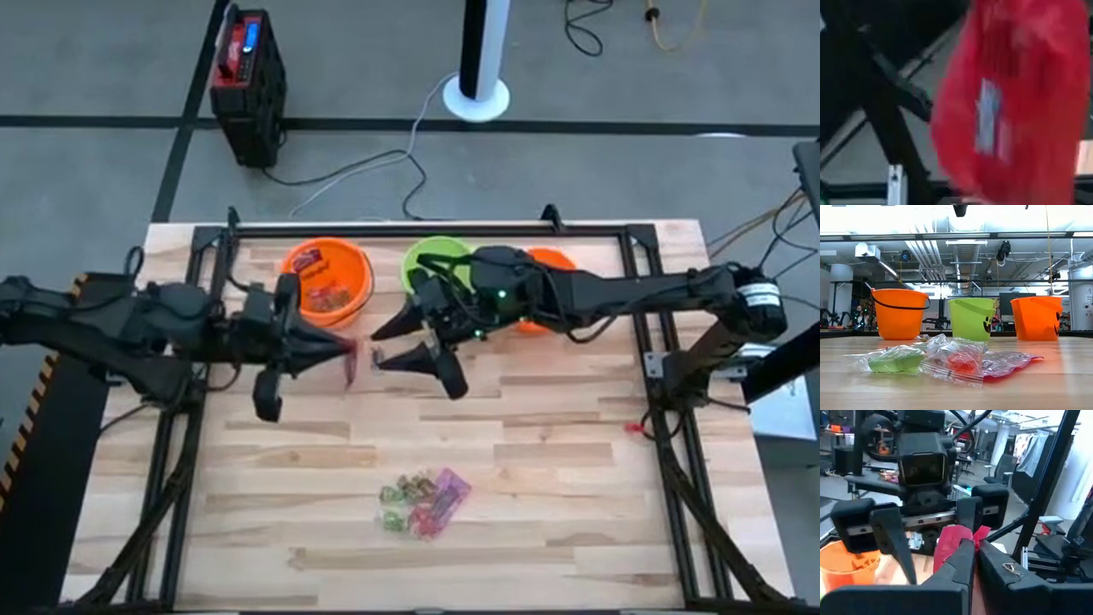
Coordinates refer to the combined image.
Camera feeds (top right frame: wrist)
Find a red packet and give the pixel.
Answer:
[1004, 95]

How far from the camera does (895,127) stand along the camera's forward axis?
2.027 feet

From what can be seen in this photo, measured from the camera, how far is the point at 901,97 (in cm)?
59.6

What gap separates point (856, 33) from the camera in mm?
560

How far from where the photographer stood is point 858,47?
0.568 m

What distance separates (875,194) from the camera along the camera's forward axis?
781 mm

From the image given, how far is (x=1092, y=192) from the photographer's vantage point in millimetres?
598

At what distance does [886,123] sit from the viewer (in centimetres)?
61.7
